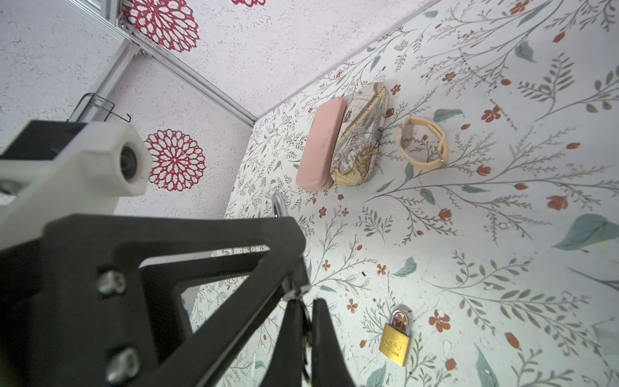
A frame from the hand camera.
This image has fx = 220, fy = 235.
- Give an estimate of the overall length of the patterned pouch near [364, 117].
- ~15.7 centimeters
- Estimate the distance between the camera and the padlock near [394, 342].
- ~20.4 centimeters
- I'd like to know the width of the patterned pouch near [364, 117].
- ~5.9 centimeters
